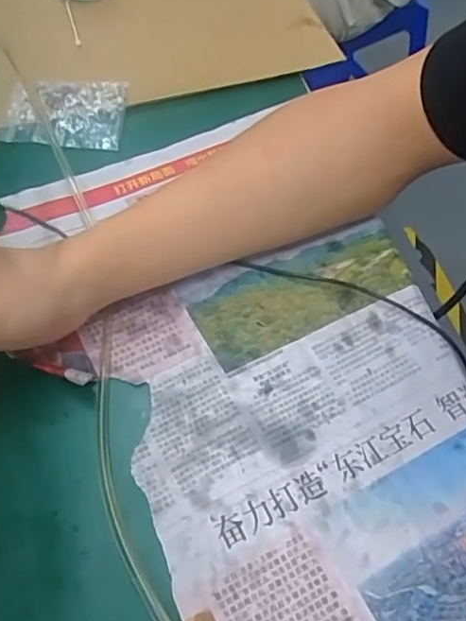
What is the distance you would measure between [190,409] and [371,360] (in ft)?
0.380

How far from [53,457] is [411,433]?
0.205 meters

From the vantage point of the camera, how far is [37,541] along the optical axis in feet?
0.997

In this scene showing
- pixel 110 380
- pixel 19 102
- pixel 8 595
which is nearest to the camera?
pixel 8 595

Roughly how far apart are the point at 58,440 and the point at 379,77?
0.310 metres

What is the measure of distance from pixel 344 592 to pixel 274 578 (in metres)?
0.035

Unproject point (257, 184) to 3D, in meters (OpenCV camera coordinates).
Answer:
(0.015, -0.076, 0.365)

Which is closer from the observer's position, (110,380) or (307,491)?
(307,491)

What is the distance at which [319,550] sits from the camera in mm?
303

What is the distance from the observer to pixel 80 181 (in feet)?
1.453

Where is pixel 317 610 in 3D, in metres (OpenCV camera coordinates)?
(0.042, 0.150, 0.287)

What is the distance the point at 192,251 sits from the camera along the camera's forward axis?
36.5 centimetres

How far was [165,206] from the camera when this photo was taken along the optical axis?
353 mm

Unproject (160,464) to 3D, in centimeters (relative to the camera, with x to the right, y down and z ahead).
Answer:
(-4.1, 8.7, 32.7)

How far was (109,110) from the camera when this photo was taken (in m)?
0.482

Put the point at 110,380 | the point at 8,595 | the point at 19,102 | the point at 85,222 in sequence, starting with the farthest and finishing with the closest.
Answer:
1. the point at 19,102
2. the point at 85,222
3. the point at 110,380
4. the point at 8,595

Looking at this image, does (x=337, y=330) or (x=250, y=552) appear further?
(x=337, y=330)

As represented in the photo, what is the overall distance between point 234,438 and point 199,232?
0.409 ft

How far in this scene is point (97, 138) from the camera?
47.2cm

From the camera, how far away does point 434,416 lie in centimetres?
34.3

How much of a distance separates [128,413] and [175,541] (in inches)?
3.15

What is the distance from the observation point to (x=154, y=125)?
1.570 feet

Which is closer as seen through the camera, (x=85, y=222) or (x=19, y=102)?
(x=85, y=222)
